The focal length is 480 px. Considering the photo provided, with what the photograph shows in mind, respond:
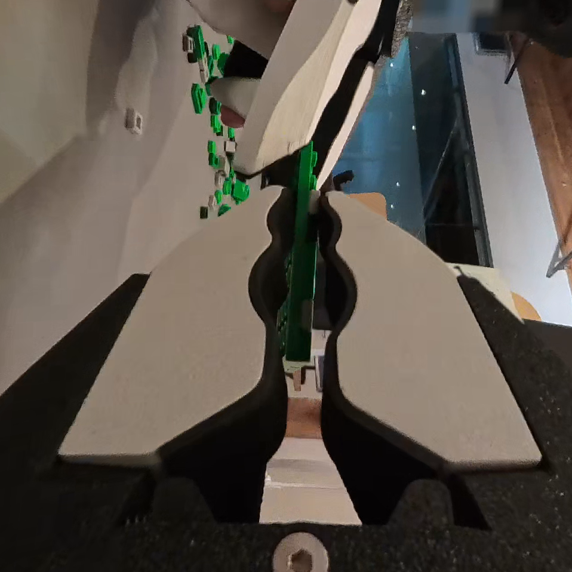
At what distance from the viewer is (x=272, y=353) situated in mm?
80

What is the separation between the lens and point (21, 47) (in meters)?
0.117

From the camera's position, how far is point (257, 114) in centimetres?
12.9

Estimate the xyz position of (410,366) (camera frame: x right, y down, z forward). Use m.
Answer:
(0.020, 0.012, 0.077)

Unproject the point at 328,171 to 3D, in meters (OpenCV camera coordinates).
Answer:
(0.017, -0.047, 0.184)

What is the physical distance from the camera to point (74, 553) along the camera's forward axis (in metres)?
0.055

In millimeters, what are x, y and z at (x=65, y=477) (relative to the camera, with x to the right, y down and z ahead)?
(-27, 23, 65)

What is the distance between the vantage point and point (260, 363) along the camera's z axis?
0.078 meters

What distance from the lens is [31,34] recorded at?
0.391 ft

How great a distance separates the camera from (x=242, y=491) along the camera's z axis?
0.142 meters

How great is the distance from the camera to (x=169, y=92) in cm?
23.0

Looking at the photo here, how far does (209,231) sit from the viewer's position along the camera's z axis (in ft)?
0.350
